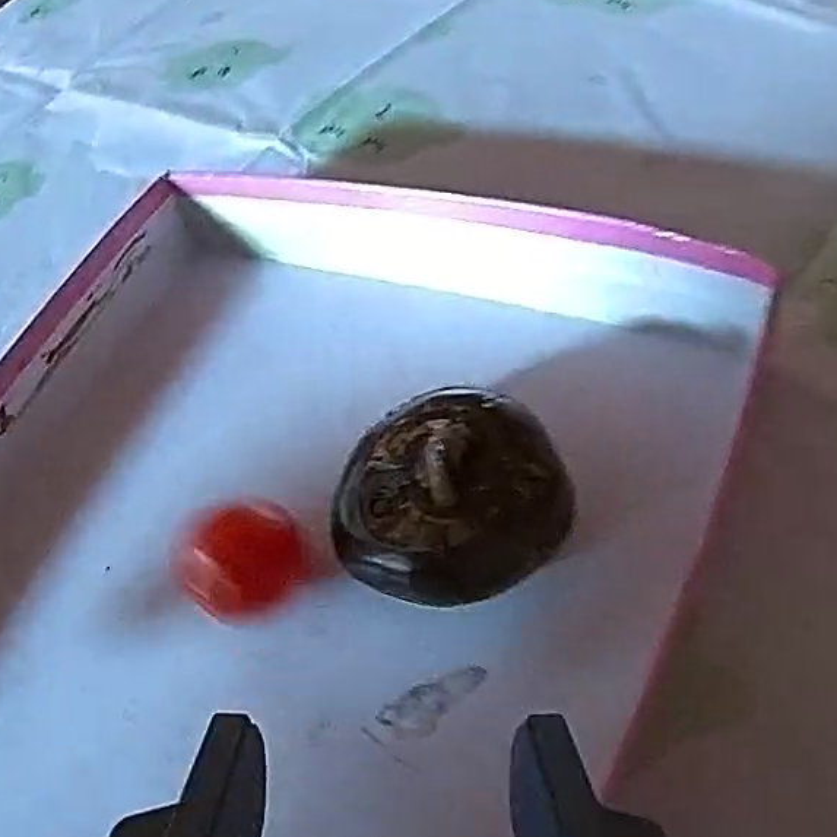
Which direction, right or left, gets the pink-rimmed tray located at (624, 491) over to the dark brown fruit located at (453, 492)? left
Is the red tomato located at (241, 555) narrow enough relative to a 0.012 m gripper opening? no
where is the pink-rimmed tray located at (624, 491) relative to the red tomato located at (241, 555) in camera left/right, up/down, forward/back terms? 0.083 m to the right, 0.014 m up, 0.002 m forward
